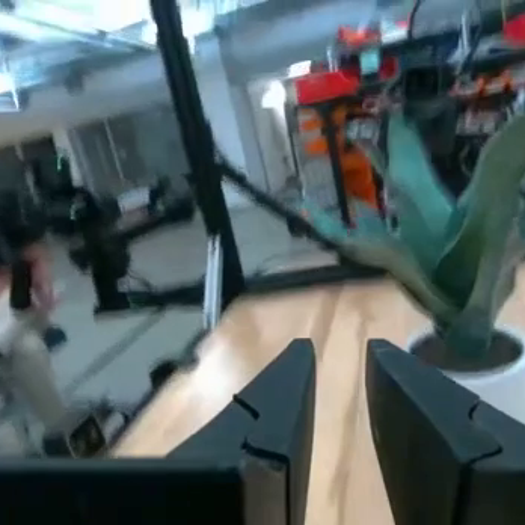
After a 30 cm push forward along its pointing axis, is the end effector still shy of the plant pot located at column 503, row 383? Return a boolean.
False
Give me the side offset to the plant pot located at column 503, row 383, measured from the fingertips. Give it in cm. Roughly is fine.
13 cm right
